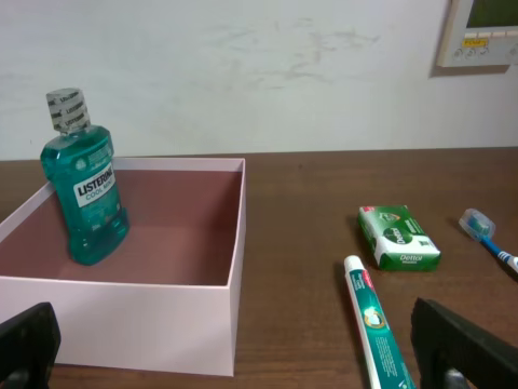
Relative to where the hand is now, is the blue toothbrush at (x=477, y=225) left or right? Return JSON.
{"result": "right"}
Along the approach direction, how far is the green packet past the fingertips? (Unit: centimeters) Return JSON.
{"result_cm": 21.6}
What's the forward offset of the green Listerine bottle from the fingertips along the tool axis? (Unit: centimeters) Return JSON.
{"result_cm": 23.2}
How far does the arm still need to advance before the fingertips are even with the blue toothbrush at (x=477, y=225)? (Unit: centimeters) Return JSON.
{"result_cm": 27.0}
